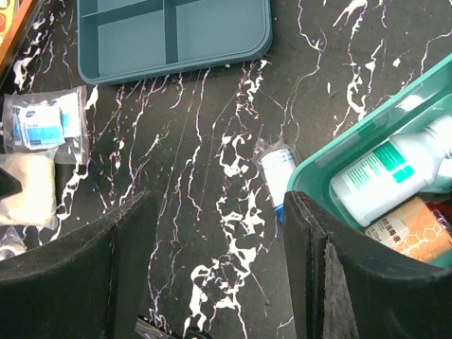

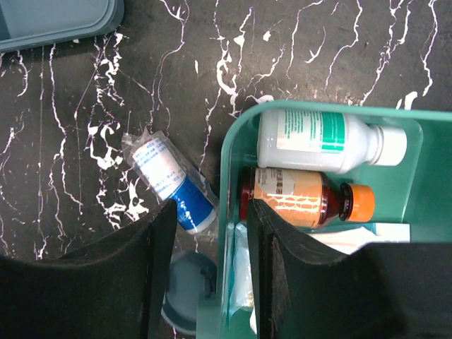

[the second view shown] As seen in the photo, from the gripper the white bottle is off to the right.
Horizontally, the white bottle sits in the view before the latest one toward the right.
